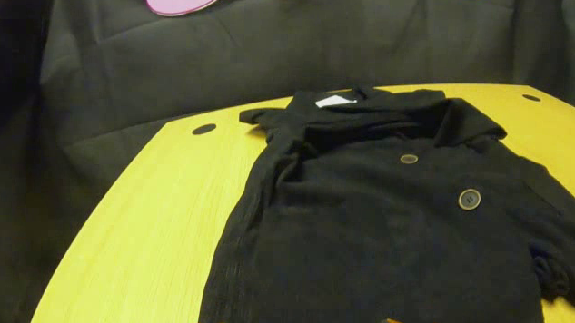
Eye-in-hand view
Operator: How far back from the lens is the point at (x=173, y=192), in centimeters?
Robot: 33.5 cm
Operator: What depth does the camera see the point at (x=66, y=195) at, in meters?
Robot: 0.673 m
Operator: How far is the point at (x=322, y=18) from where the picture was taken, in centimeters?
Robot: 65.6 cm
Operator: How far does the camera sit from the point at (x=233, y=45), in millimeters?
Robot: 693 mm
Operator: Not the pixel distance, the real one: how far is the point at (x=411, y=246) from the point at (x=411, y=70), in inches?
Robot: 27.3 in
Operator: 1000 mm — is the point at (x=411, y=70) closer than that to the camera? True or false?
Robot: true
